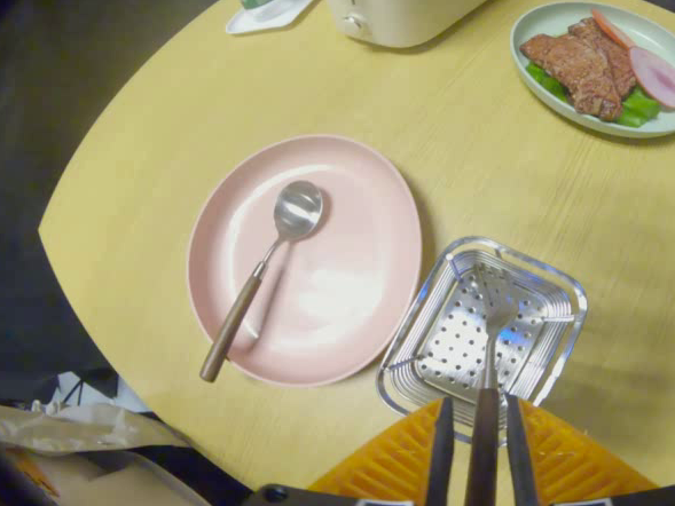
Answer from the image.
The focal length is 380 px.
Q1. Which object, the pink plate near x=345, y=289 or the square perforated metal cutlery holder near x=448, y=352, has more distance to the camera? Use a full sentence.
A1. Out of the pink plate near x=345, y=289 and the square perforated metal cutlery holder near x=448, y=352, the one further from the camera is the pink plate.

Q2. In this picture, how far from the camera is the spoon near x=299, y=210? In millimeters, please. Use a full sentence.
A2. The estimated depth of the spoon near x=299, y=210 from the camera is 305 mm.

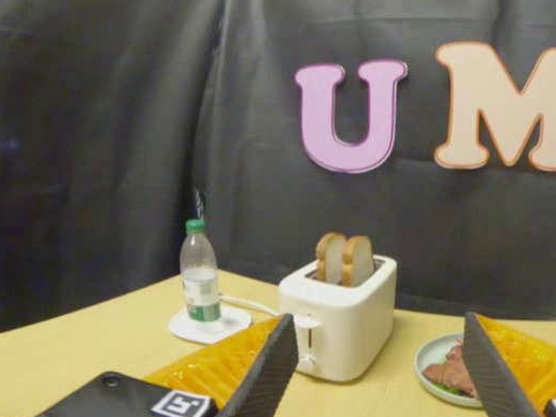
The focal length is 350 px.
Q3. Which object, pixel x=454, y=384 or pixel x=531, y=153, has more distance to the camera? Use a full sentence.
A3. Out of pixel x=454, y=384 and pixel x=531, y=153, the one further from the camera is pixel x=531, y=153.

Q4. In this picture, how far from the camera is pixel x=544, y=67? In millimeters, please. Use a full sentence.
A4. The estimated depth of pixel x=544, y=67 from the camera is 523 mm.

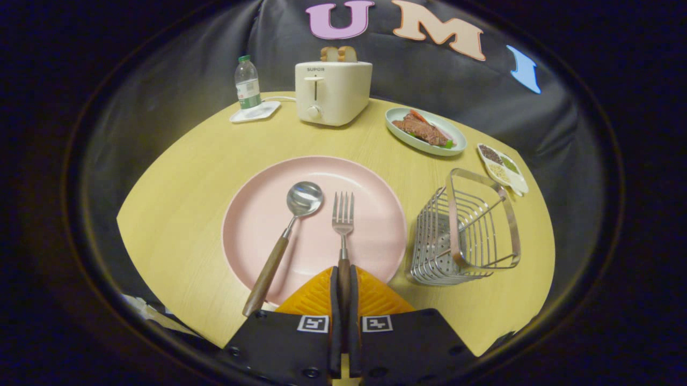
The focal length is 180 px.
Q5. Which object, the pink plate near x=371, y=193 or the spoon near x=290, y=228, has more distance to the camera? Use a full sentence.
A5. Out of the pink plate near x=371, y=193 and the spoon near x=290, y=228, the one further from the camera is the pink plate.

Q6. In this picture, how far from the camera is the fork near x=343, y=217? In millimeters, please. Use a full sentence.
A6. The estimated depth of the fork near x=343, y=217 from the camera is 202 mm.

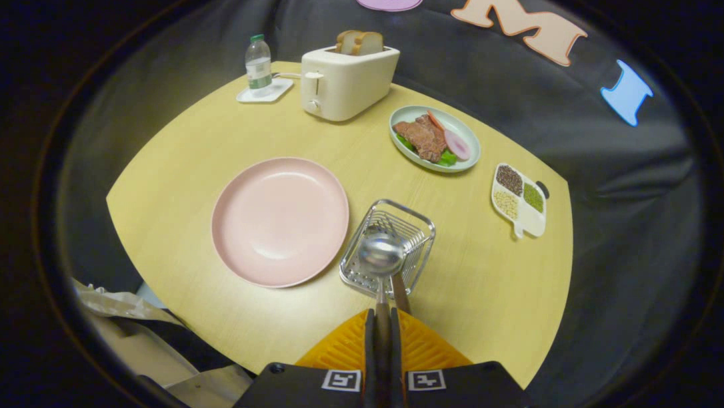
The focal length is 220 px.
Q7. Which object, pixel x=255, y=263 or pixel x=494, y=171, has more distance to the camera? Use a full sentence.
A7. Out of pixel x=255, y=263 and pixel x=494, y=171, the one further from the camera is pixel x=494, y=171.

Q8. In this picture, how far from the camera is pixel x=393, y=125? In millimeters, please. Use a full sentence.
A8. The estimated depth of pixel x=393, y=125 from the camera is 421 mm.

